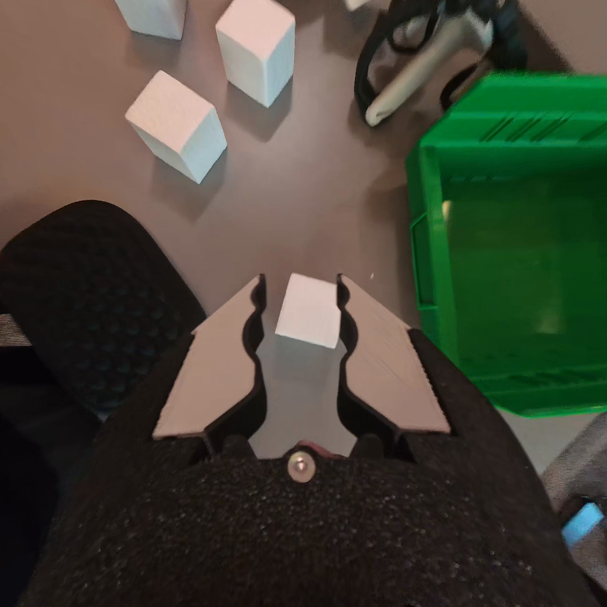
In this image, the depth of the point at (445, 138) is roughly 0.21 m.
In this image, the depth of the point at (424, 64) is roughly 0.22 m.
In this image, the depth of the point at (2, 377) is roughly 0.22 m.
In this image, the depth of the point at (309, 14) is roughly 0.27 m.
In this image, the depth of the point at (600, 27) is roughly 0.30 m.
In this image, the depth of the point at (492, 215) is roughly 0.27 m.
